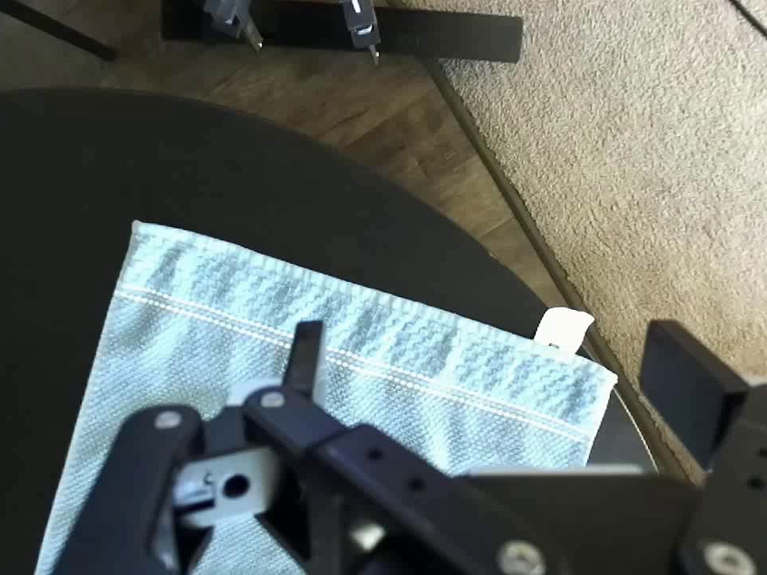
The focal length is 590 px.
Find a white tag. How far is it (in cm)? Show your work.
Pixel: (562, 329)
Endpoints: (542, 319), (584, 338)
Span in the image = √((584 − 542)² + (338 − 319)²) = 46 px
Physical span ≈ 3.8 cm
Depth = focal length × physical span / span in the image = 590 × 3.8 / 46 = 48.7 cm
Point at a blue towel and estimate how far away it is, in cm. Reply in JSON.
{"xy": [185, 343], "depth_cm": 47.2}
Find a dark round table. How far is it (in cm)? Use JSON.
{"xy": [25, 239], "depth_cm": 46.5}
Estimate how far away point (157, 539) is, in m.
0.081
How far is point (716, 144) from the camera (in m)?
1.132
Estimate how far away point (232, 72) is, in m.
1.205
